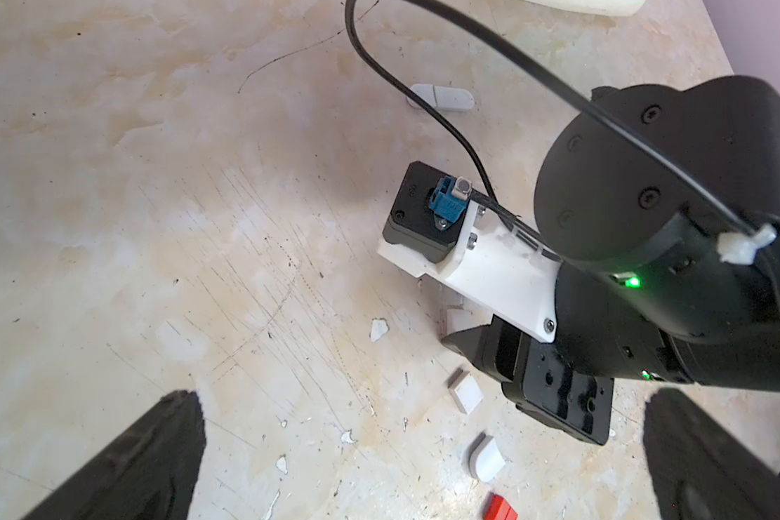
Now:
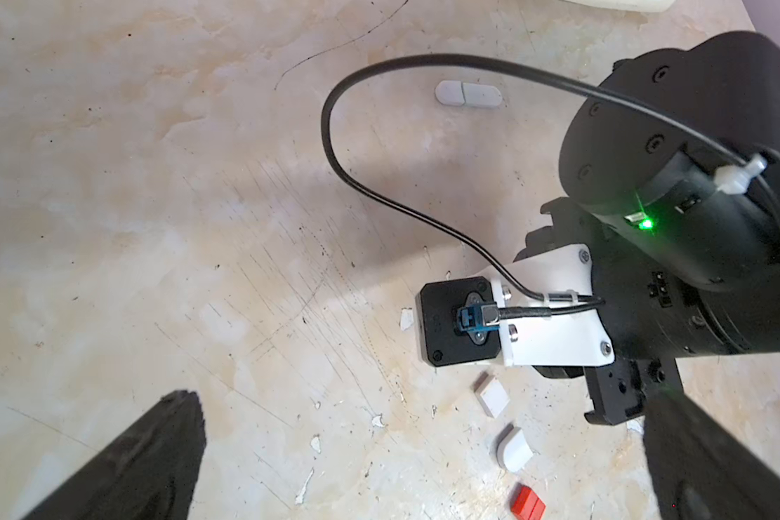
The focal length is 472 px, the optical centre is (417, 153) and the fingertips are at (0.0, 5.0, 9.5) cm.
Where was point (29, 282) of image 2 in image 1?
out of view
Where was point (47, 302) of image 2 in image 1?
out of view
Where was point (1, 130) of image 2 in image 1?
out of view
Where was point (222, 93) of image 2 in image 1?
[182, 97]
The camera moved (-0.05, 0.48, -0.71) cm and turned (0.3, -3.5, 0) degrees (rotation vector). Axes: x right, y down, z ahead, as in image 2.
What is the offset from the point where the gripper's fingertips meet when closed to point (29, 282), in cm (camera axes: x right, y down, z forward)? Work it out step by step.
Same point in image 1: out of view, so can't triangulate
Estimated depth ~ 21.1 cm
Right of the camera ~ -17.4 cm
Down from the camera ~ 5.5 cm
Offset = (right, down, depth) - fingertips = (-17.4, 5.5, 21.1) - (0.0, 5.0, 9.5) = (-17.4, 0.5, 11.6) cm
Between the fingers? no
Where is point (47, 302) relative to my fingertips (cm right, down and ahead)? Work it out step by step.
Same point in image 1: out of view, so can't triangulate
Estimated depth ~ 21.2 cm
Right of the camera ~ -16.7 cm
Down from the camera ~ 6.3 cm
Offset = (right, down, depth) - fingertips = (-16.7, 6.3, 21.2) - (0.0, 5.0, 9.5) = (-16.7, 1.3, 11.7) cm
Between the fingers? no
